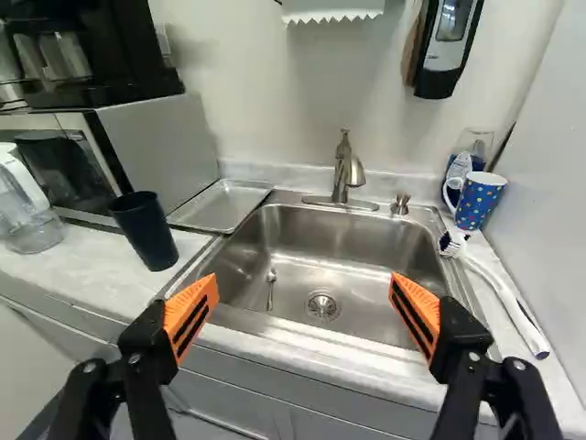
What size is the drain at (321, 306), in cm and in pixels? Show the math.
Physical span ≈ 10.2 cm
Endpoints: (308, 300), (338, 315)
Apparent span = √((338 − 308)² + (315 − 300)²) = 34 px
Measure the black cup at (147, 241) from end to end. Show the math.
Physical span ≈ 18.0 cm
Endpoints: (129, 194), (159, 270)
Apparent span = √((159 − 129)² + (270 − 194)²) = 82 px
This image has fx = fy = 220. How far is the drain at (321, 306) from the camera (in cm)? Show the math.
Depth = focal length × physical span ÷ apparent span = 220 × 10.2 ÷ 34 = 66.0 cm
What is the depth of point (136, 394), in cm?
8.8
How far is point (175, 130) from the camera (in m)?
0.63
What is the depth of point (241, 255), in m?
0.66
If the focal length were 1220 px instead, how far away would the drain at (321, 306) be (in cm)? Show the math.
Depth = focal length × physical span ÷ apparent span = 1220 × 10.2 ÷ 34 = 366.0 cm
